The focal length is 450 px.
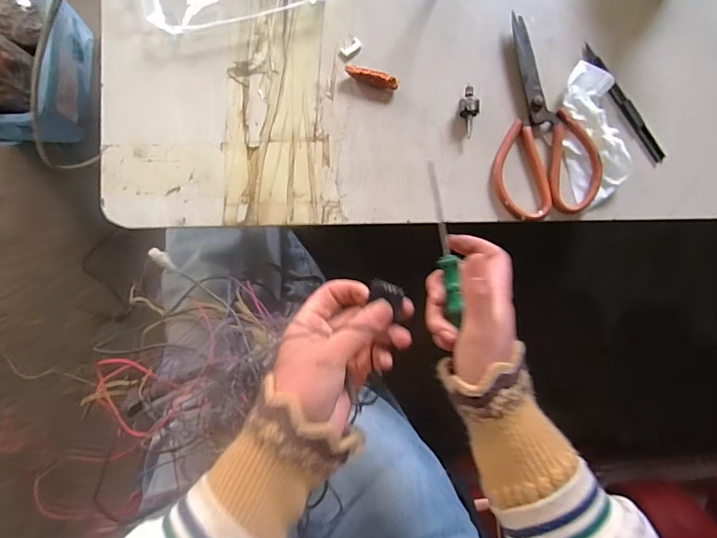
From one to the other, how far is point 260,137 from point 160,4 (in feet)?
0.502

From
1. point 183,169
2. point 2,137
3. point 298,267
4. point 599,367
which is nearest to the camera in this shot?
point 183,169

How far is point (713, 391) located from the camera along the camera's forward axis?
2.423 feet

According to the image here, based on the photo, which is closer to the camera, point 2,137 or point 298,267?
point 298,267

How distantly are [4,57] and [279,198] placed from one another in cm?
54.0

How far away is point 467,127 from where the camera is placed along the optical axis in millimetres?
433

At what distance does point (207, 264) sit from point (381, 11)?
338 mm

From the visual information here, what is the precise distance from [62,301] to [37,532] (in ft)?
1.281

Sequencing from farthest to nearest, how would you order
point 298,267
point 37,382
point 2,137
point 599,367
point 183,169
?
point 599,367
point 37,382
point 2,137
point 298,267
point 183,169

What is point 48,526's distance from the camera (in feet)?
2.627

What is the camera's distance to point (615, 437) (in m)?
0.891

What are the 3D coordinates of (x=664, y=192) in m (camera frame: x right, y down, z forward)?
(0.311, -0.077, 0.435)

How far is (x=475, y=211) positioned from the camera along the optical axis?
43.6 centimetres

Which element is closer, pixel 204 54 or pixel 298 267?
pixel 204 54

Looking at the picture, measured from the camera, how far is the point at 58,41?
0.731m

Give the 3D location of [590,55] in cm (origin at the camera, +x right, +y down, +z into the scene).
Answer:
(23.4, -21.4, 43.6)

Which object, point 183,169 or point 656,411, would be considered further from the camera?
point 656,411

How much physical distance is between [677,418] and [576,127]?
665 mm

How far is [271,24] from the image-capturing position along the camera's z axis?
17.19 inches

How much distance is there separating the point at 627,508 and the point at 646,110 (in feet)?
1.223

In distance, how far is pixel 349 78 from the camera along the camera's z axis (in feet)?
1.429

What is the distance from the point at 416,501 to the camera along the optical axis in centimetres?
46.0

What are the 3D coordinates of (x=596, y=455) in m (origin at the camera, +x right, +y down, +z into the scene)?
(0.509, 0.396, 0.925)
